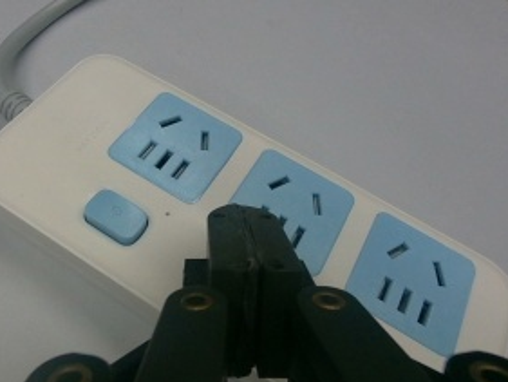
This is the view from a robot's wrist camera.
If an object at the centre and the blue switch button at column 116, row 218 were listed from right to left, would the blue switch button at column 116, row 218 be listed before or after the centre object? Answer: after
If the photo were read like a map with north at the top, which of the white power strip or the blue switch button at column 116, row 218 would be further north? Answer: the white power strip
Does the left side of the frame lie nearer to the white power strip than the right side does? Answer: yes
